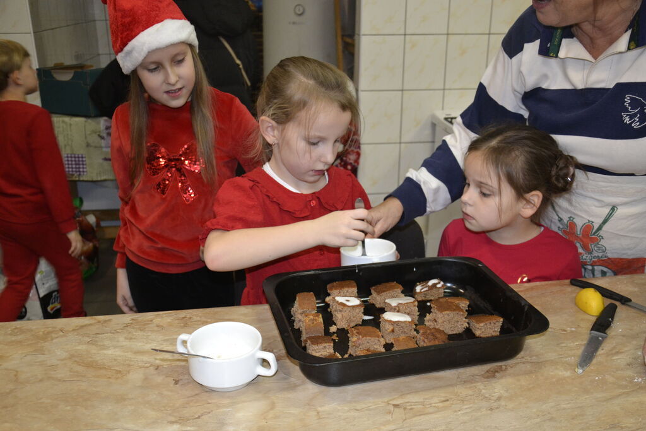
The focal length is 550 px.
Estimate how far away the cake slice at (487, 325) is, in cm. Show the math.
Endpoints: (467, 323), (502, 323)
Physical span ≈ 6.8 cm
Apparent span = 502 − 467 = 35 px
Distance from the camera = focal length × physical span ÷ apparent span = 550 × 6.8 ÷ 35 = 106.9 cm
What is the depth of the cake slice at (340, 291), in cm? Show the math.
Endpoints: (325, 299), (357, 293)
Physical span ≈ 7.0 cm
Apparent span = √((357 − 325)² + (299 − 293)²) = 33 px
Distance from the camera = focal length × physical span ÷ apparent span = 550 × 7.0 ÷ 33 = 116.7 cm
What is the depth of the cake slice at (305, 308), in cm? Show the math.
Endpoints: (299, 293), (299, 329)
Physical span ≈ 7.3 cm
Apparent span = 329 − 293 = 36 px
Distance from the camera = focal length × physical span ÷ apparent span = 550 × 7.3 ÷ 36 = 111.5 cm
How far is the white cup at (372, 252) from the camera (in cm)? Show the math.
Endpoints: (340, 254), (396, 248)
Physical span ≈ 13.9 cm
Apparent span = √((396 − 340)² + (254 − 248)²) = 56 px
Distance from the camera = focal length × physical span ÷ apparent span = 550 × 13.9 ÷ 56 = 136.5 cm
